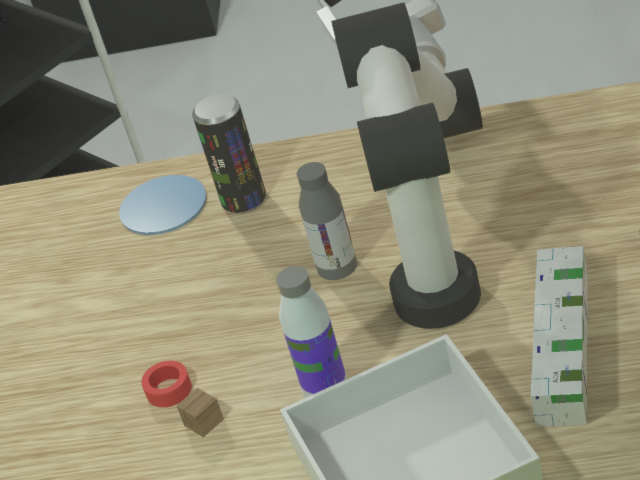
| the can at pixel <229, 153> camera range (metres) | 1.73 |
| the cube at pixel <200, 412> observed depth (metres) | 1.51 |
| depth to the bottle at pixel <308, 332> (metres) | 1.47 |
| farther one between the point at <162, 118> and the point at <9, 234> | point at <162, 118> |
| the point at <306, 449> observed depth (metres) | 1.42 |
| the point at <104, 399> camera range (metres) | 1.60 |
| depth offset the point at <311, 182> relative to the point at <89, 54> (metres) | -1.92 |
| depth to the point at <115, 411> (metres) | 1.58 |
